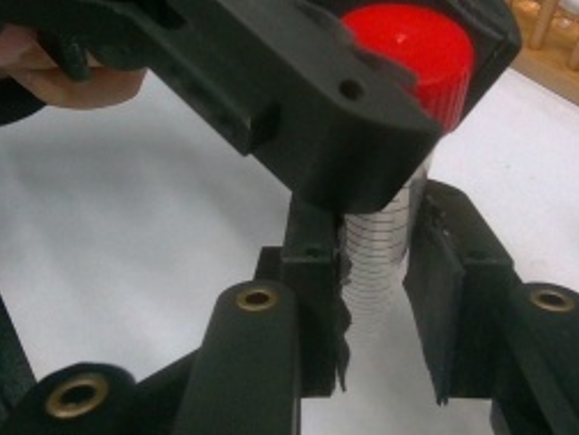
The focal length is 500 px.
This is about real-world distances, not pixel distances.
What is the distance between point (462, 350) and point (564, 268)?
0.197 m

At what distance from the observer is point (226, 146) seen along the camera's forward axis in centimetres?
30.3

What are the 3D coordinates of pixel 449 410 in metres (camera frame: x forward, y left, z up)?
(0.207, -0.067, -0.080)

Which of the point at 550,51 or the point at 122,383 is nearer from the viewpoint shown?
the point at 122,383

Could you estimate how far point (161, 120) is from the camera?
32.0cm

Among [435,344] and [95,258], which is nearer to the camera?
[435,344]

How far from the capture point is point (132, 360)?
0.231 meters

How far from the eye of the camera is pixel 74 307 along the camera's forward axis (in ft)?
0.817

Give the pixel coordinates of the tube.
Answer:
(373,254)

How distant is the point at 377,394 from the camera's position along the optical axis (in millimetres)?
213

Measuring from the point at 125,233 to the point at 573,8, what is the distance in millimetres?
355

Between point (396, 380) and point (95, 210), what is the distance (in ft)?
0.598

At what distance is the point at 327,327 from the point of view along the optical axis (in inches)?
2.94

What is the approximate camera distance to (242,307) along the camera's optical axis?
0.227ft

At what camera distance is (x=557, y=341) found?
0.060m

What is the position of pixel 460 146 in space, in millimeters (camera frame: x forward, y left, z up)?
(290, -102, 42)

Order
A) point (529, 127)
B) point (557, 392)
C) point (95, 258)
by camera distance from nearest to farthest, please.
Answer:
point (557, 392) → point (95, 258) → point (529, 127)
